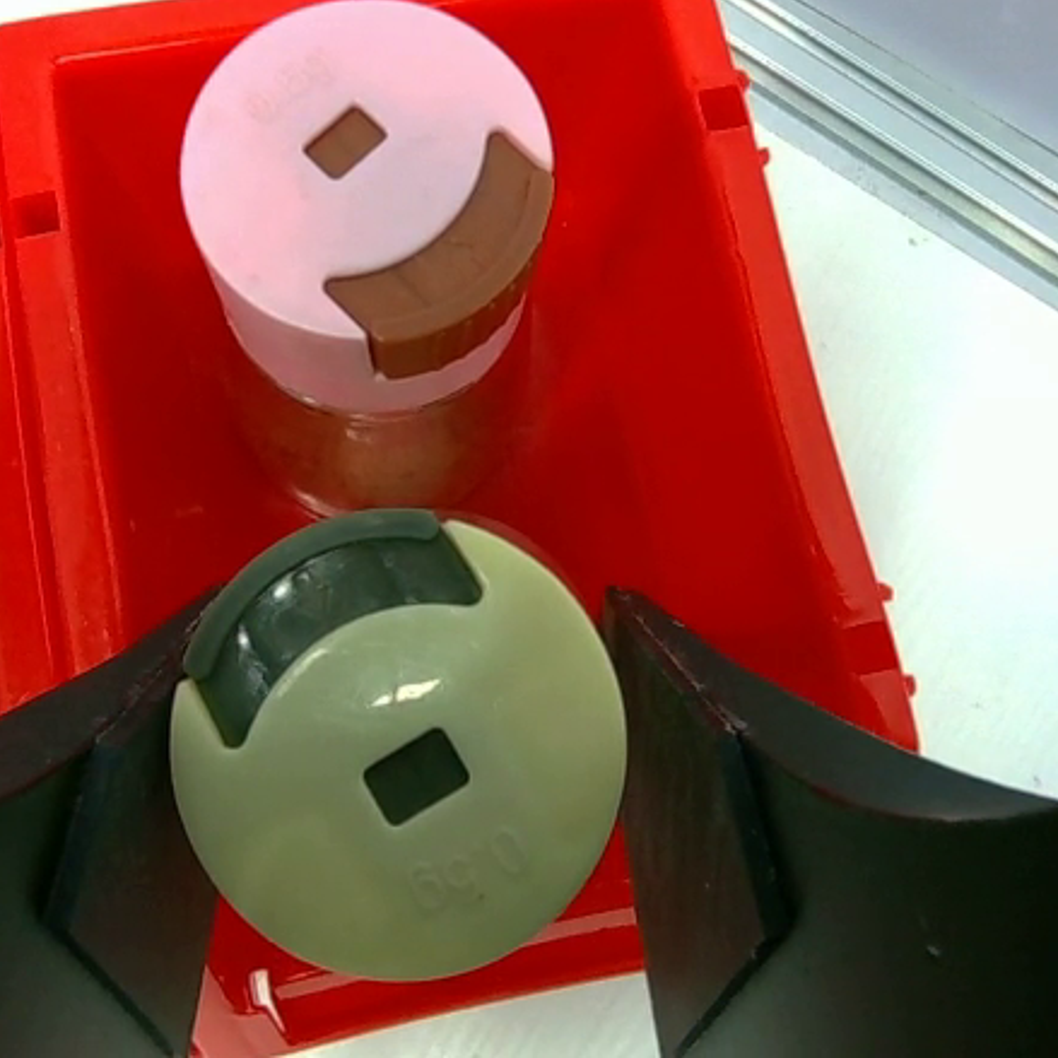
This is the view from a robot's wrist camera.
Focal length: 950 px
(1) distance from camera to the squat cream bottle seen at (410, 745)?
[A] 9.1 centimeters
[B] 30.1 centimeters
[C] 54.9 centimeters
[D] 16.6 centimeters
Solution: [A] 9.1 centimeters
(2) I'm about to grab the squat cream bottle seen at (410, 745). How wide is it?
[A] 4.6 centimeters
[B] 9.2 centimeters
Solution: [A] 4.6 centimeters
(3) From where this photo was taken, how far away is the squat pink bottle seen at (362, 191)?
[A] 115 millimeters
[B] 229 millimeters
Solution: [A] 115 millimeters
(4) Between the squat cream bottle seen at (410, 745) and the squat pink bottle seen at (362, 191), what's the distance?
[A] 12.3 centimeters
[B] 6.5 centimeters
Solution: [B] 6.5 centimeters
